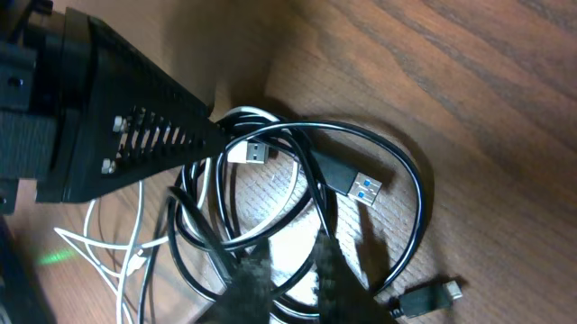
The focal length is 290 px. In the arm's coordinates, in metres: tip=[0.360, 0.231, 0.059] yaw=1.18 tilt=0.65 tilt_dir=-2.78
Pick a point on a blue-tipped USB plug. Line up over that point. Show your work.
Blue-tipped USB plug: pixel (356, 184)
Where the gripper would land: (345, 231)
Offset right in the image ≈ 0.010 m
Offset up in the image ≈ 0.026 m
Image right, in the arm's axes = (cos(yaw), sin(yaw)) = (cos(1.18), sin(1.18)) = (0.381, 0.925)
Image up, in the arm's axes = (-sin(yaw), cos(yaw)) = (-0.925, 0.381)
Move = offset right × image right + offset up × image up = 0.010 × (0.381, 0.925) + 0.026 × (-0.925, 0.381) = (-0.020, 0.019) m
New position = tip + move = (0.360, 0.231) + (-0.020, 0.019) = (0.340, 0.250) m
Length of the move = √((-0.020)² + 0.019²) = 0.028 m
Lined up already (within 0.02 m)? 0.028 ≥ 0.02, so no
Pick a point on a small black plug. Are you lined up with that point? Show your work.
Small black plug: pixel (428, 295)
Where the gripper would land: (345, 231)
Offset right in the image ≈ 0.040 m
Offset up in the image ≈ -0.024 m
Image right, in the arm's axes = (cos(yaw), sin(yaw)) = (cos(1.18), sin(1.18)) = (0.381, 0.925)
Image up, in the arm's axes = (-sin(yaw), cos(yaw)) = (-0.925, 0.381)
Move = offset right × image right + offset up × image up = 0.040 × (0.381, 0.925) + (-0.024) × (-0.925, 0.381) = (0.037, 0.028) m
New position = tip + move = (0.360, 0.231) + (0.037, 0.028) = (0.397, 0.259) m
Length of the move = √(0.037² + 0.028²) = 0.046 m
Lined up (within 0.02 m)? 0.046 ≥ 0.02, so no
